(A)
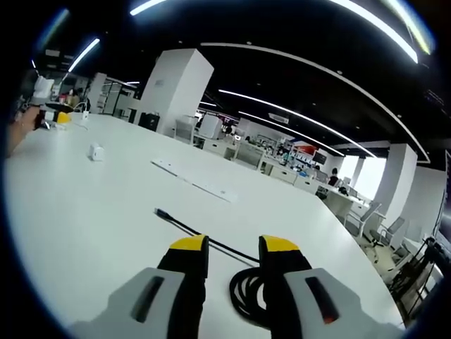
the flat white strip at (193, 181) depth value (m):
0.4
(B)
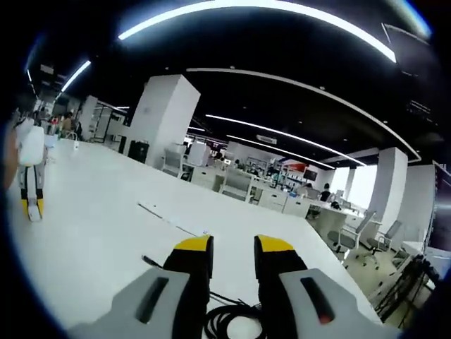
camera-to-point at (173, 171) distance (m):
2.6
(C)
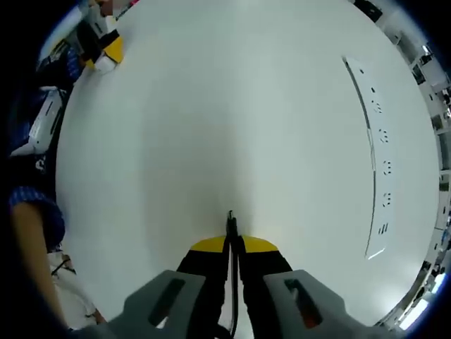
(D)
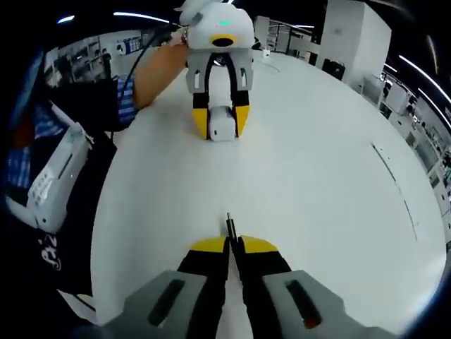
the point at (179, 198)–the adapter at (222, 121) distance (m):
0.1
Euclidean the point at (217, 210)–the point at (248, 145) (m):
0.1
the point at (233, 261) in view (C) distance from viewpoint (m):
0.1
